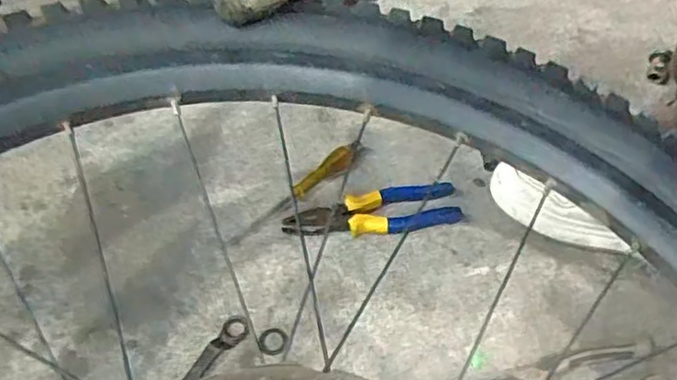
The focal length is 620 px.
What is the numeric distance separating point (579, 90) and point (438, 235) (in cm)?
31.7

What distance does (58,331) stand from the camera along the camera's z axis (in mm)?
600

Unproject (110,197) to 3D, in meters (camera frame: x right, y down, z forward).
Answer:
(-0.259, 0.009, 0.711)

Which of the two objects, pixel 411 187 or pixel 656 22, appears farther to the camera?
pixel 656 22

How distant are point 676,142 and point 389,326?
1.063 feet

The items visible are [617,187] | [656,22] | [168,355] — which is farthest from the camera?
[656,22]

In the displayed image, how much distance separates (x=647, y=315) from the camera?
0.60 meters

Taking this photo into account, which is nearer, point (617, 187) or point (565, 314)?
point (617, 187)

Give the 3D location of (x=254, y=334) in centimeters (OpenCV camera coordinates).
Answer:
(-8.0, 13.8, 59.0)

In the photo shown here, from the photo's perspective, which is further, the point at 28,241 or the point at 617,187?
the point at 28,241

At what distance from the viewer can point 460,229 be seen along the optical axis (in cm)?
67.5

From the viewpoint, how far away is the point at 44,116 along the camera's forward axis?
342 mm

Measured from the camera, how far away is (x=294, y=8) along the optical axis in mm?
383

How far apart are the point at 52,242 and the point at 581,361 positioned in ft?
1.80

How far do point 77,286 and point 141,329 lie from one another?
8.8 cm

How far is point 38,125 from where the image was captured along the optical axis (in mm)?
341

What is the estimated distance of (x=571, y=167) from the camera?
36.5cm

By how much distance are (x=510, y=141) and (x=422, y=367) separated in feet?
0.92

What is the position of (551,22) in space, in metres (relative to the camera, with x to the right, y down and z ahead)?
(0.302, -0.238, 0.889)

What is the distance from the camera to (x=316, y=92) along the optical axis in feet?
1.24

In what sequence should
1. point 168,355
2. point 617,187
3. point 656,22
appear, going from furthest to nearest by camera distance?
point 656,22 > point 168,355 > point 617,187

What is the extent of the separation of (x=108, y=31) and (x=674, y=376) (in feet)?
1.82

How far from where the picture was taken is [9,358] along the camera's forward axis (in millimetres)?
585
